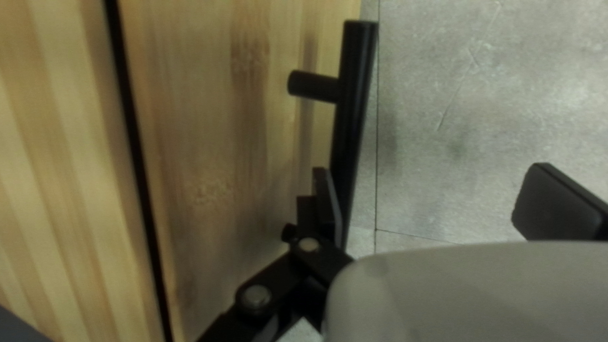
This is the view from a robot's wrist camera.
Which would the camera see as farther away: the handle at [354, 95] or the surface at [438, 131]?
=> The surface at [438, 131]
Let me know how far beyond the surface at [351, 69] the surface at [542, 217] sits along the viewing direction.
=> 2.3 cm
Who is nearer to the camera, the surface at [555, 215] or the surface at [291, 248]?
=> The surface at [291, 248]
